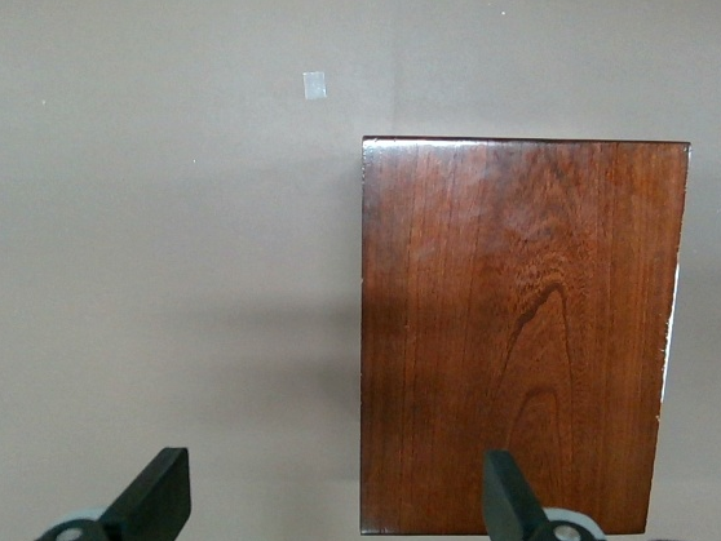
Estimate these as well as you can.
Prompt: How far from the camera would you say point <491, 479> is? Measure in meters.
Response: Point <491, 479> sits 0.141 meters from the camera.

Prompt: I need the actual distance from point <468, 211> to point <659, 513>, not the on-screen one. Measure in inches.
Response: Going straight from point <468, 211> to point <659, 513> covers 22.0 inches.

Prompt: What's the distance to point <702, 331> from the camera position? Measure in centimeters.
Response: The camera is separated from point <702, 331> by 62.2 centimeters.

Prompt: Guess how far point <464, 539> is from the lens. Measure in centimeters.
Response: Point <464, 539> has a depth from the camera of 66.8 centimeters.

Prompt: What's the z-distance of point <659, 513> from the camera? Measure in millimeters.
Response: The depth of point <659, 513> is 660 millimeters.

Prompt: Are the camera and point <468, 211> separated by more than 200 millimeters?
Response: Yes.

